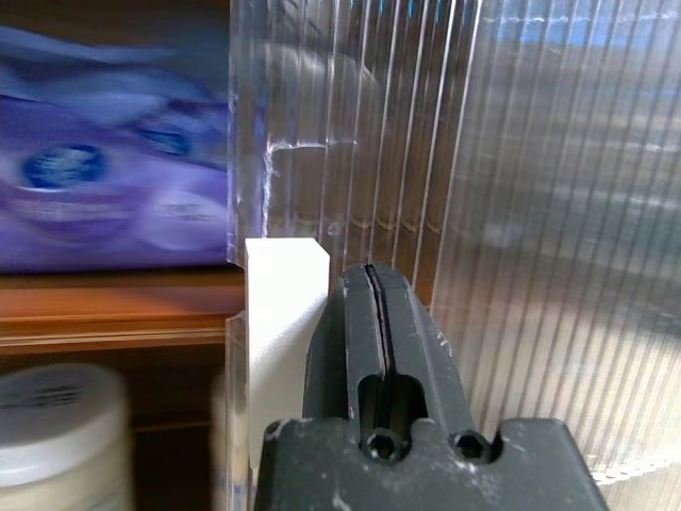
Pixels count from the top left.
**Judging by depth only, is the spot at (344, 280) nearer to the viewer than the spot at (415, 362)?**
No

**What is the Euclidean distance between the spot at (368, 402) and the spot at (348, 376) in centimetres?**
Approx. 0.6 centimetres

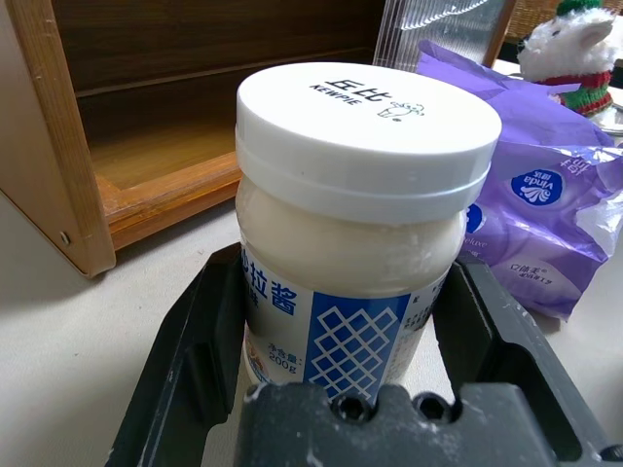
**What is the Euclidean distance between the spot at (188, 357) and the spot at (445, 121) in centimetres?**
Approx. 6.4 centimetres

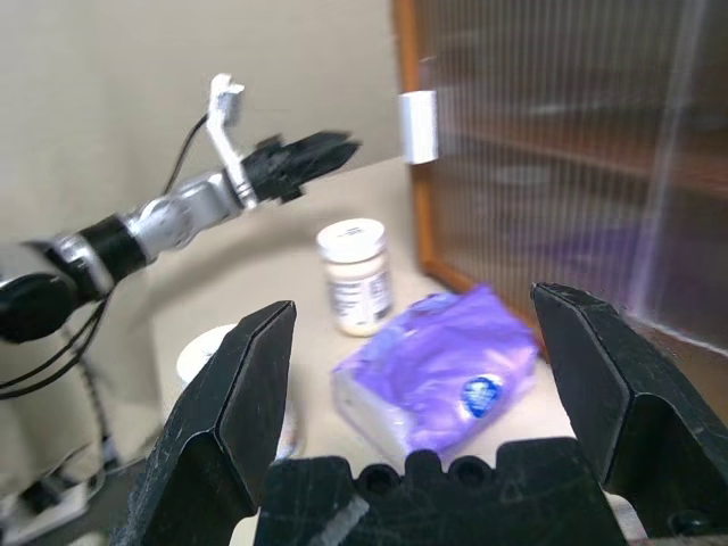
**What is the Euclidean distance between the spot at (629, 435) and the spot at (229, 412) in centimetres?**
Approx. 6.3 centimetres

